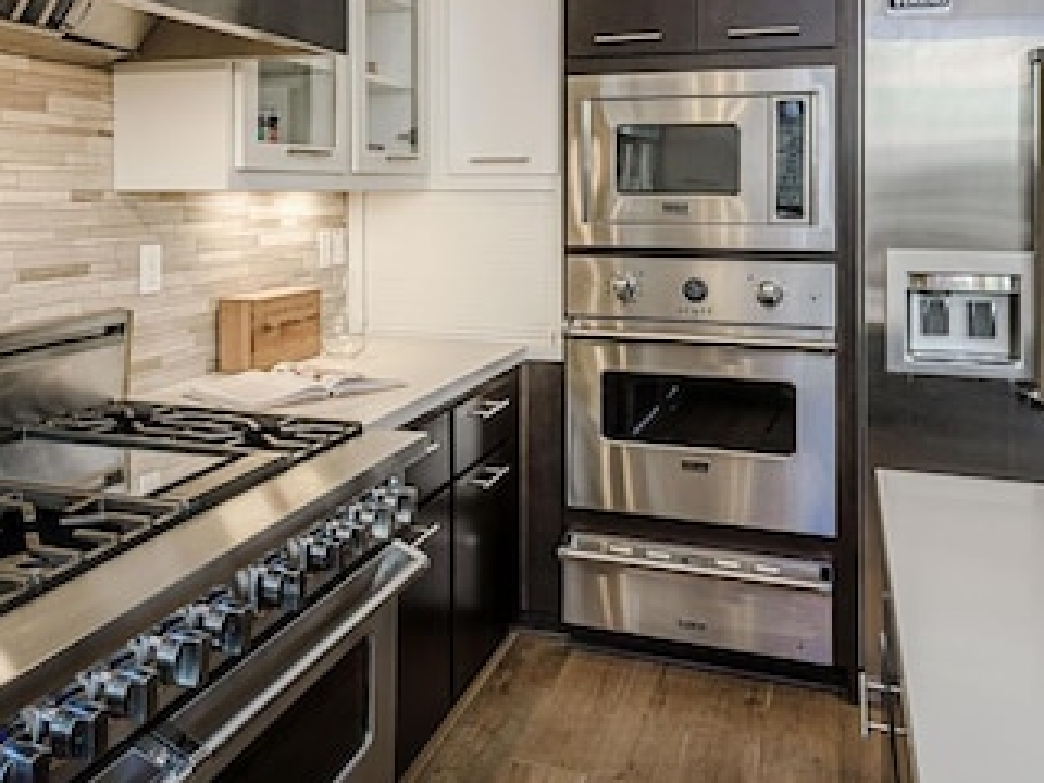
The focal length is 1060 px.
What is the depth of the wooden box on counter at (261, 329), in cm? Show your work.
Edges: (213, 329), (322, 329)
Actual size ≈ 27.3 cm
Size in the image = 322 − 213 = 109 px
Distance from the camera = focal length × actual size ÷ size in the image = 1060 × 27.3 ÷ 109 = 265.5 cm
